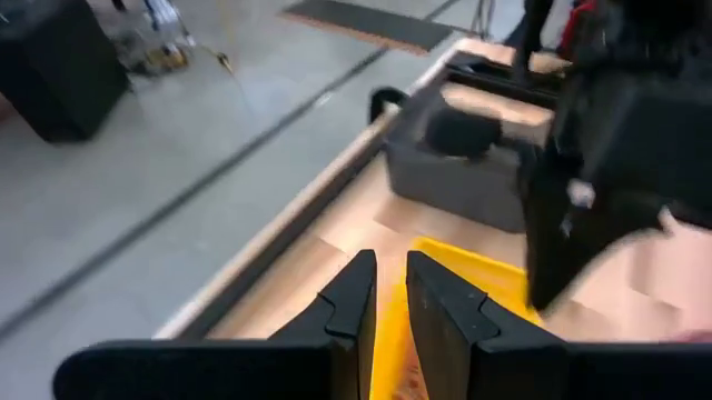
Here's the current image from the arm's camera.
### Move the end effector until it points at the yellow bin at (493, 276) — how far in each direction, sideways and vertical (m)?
Right: 0.109 meters, down: 0.115 meters

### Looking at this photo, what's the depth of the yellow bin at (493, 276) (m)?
About 0.321 meters

